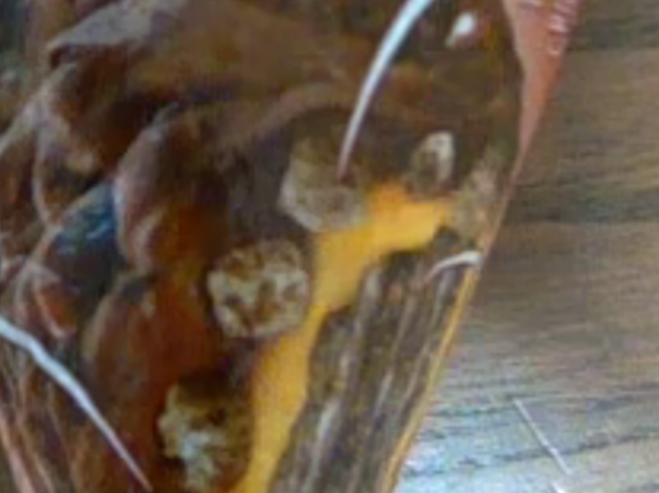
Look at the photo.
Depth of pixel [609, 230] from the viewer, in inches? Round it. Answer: It's about 4 in away.
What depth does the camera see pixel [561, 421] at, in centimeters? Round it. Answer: It's about 10 cm away.
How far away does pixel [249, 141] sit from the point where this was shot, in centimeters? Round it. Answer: Pixel [249, 141] sits about 6 cm away.
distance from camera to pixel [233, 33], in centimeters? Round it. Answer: Close to 6 cm.
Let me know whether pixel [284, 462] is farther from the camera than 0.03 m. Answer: Yes
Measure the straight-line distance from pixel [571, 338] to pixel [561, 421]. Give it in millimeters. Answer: I'd say 8 mm.
